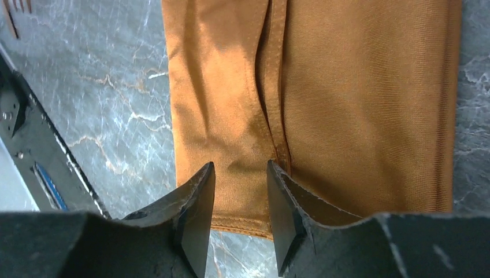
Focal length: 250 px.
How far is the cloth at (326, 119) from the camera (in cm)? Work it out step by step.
Physical span ≈ 16.1 cm
Edge pixels: (172, 119), (454, 119)
Span in pixels = 454 − 172 = 282 px
Distance from the camera = focal length × physical span / span in pixels = 250 × 16.1 / 282 = 14.3 cm
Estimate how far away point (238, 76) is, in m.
0.152
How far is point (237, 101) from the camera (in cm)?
15.4
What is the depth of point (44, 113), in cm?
30.0
